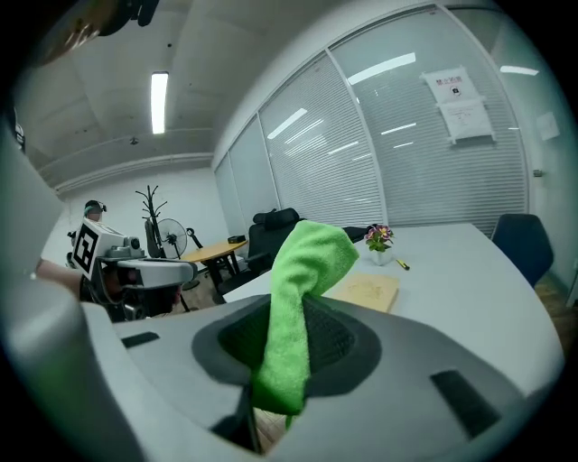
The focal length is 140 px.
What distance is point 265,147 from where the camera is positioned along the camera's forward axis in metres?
1.499

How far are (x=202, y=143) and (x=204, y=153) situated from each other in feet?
1.831

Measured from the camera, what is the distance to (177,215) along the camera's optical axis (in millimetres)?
2549

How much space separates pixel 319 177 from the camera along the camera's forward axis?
115.0 cm

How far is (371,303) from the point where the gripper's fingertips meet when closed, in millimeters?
271

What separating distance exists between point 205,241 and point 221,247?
1.623m

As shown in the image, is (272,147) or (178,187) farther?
(178,187)

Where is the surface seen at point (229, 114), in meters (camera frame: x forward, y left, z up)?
(1.866, 1.038, 2.030)

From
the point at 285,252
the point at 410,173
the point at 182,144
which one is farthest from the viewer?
the point at 182,144

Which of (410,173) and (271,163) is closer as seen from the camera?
(410,173)

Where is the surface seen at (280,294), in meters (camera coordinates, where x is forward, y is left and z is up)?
(0.094, 0.006, -0.048)

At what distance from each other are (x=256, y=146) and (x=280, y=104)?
635 mm

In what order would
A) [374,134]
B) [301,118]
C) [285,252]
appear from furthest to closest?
[301,118]
[374,134]
[285,252]

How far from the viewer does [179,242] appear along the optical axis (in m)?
2.298

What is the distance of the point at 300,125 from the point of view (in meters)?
1.112

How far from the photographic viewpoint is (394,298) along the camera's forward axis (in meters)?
0.270

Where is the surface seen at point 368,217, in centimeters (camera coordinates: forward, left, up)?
(94.6, -60.7, 9.3)

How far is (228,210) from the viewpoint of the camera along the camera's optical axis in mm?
2922

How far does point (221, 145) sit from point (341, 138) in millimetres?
2483

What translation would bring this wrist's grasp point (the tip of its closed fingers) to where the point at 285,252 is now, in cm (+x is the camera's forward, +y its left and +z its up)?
(0.9, -0.4, 3.3)

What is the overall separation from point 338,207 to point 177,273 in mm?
1148

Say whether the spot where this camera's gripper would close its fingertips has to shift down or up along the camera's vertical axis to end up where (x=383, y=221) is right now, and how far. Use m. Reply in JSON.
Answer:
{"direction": "up", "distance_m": 0.108}

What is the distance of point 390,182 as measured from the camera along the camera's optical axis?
77.7 centimetres

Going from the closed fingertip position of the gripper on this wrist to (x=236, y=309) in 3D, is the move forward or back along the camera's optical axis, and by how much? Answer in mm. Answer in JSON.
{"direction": "back", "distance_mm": 32}

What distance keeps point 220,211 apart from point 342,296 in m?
3.490

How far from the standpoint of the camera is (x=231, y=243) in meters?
1.846

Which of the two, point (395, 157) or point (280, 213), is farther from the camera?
point (280, 213)
